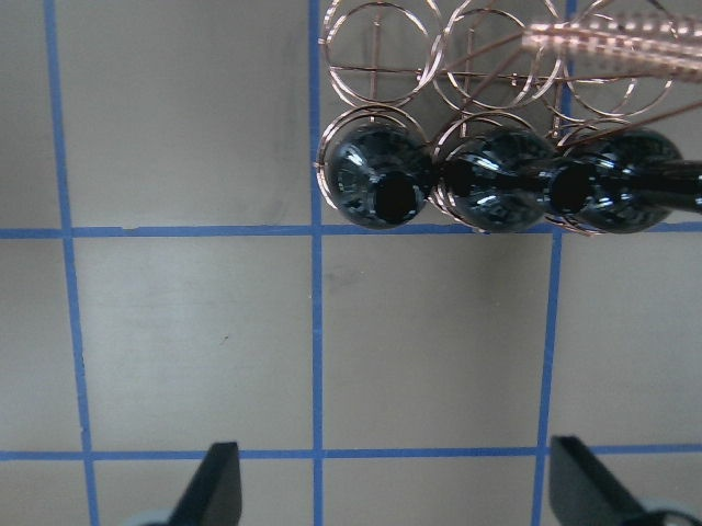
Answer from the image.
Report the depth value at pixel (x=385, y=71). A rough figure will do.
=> ~47 cm
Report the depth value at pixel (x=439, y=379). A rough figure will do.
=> ~53 cm
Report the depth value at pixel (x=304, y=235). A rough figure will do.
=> ~50 cm
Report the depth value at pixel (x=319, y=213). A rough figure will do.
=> ~50 cm
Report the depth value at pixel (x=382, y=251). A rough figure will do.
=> ~50 cm
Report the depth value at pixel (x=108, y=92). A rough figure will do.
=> ~47 cm
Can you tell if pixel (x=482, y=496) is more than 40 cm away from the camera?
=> yes
